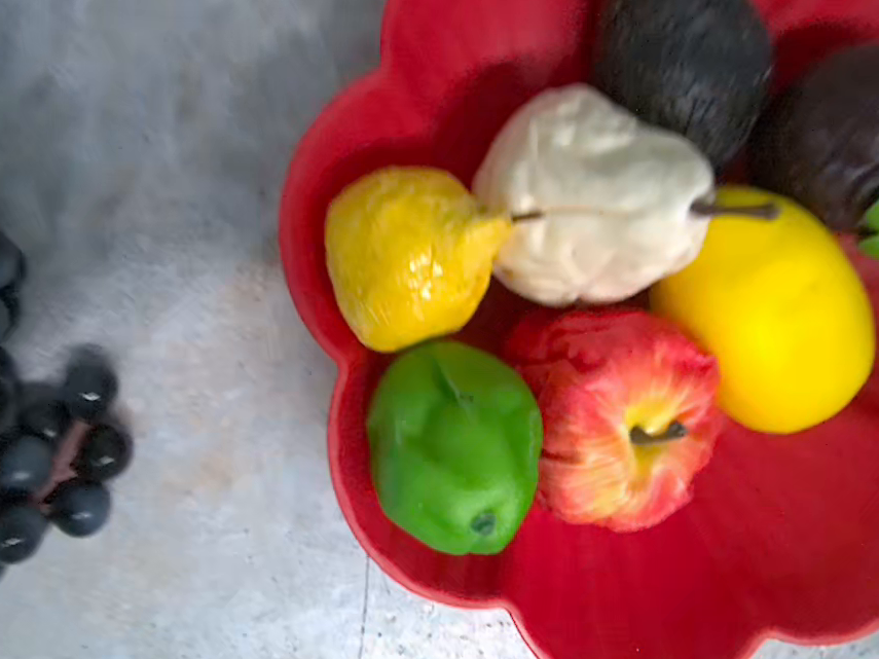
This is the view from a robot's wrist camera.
- Along the viewing direction, how far away is the small lemon located at x=413, y=240? Report lengths in inches.
- It's about 7.7 in away.
- Grasp planning: width of the small lemon located at x=413, y=240? Report lengths in inches.
- About 2.2 in across.
